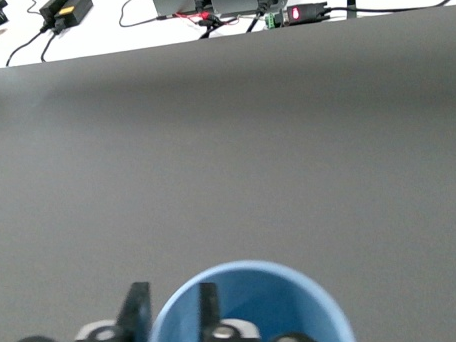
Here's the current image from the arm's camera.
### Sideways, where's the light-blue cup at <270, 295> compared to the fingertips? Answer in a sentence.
I need to move sideways to line up with the light-blue cup at <270, 295>, and the move is 4.1 cm right.

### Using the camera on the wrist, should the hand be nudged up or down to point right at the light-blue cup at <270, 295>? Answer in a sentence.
To face the light-blue cup at <270, 295> head-on, the arm should shift in its camera frame up.

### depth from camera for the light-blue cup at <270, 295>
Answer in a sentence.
The light-blue cup at <270, 295> appears at a camera distance of 16.7 cm.

